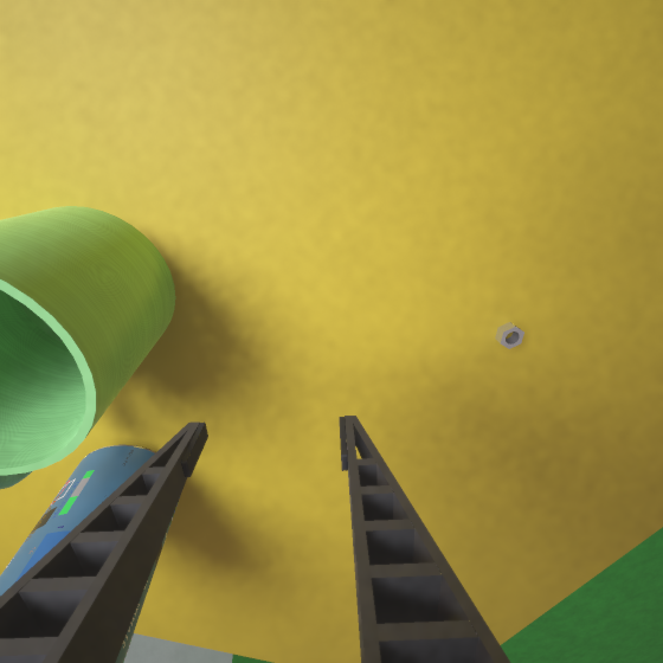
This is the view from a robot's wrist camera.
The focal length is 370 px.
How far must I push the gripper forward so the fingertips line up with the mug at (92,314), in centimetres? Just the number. 2.3
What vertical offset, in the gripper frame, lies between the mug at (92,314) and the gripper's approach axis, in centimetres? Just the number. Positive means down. -2.8
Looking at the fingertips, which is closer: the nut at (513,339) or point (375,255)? point (375,255)
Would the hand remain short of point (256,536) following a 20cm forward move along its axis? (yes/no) no
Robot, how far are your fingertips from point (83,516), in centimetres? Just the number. 14.3
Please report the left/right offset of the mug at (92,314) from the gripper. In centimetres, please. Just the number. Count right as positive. -6.1
